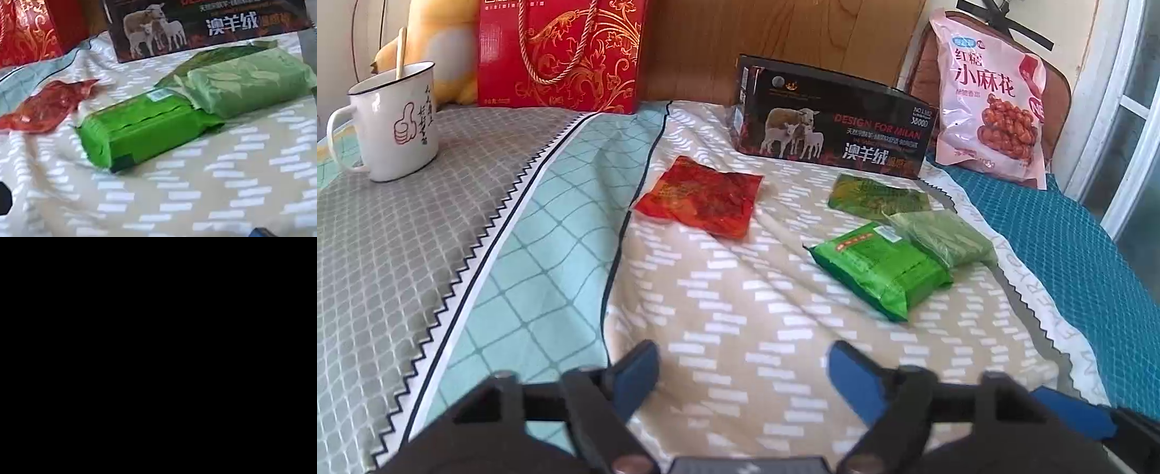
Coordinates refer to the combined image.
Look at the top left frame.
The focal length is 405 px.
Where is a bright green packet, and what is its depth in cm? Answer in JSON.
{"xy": [143, 130], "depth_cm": 21.4}
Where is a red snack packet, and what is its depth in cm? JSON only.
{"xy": [45, 113], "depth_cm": 31.8}
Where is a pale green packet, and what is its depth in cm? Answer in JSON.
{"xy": [248, 75], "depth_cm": 23.0}
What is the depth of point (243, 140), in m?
0.207
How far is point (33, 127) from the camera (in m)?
0.307
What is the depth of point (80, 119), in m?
0.299
